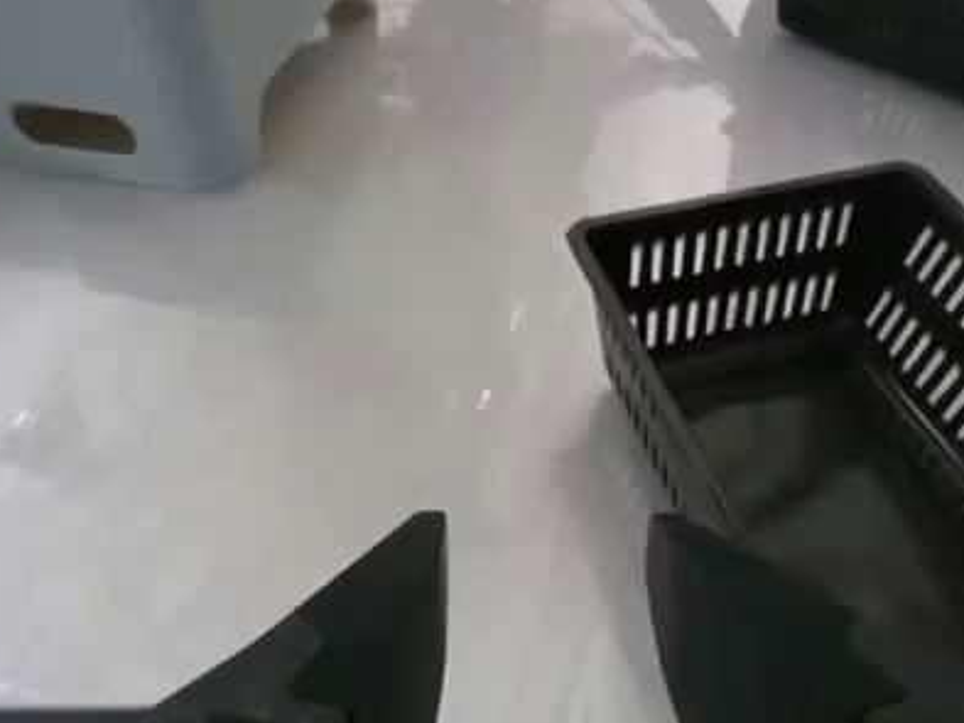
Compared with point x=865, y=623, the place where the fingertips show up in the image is higher.
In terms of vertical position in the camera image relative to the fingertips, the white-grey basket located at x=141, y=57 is further up.
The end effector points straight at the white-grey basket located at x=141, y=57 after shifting 13 cm to the left and 8 cm up.
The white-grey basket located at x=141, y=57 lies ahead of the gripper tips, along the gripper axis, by 21 cm.
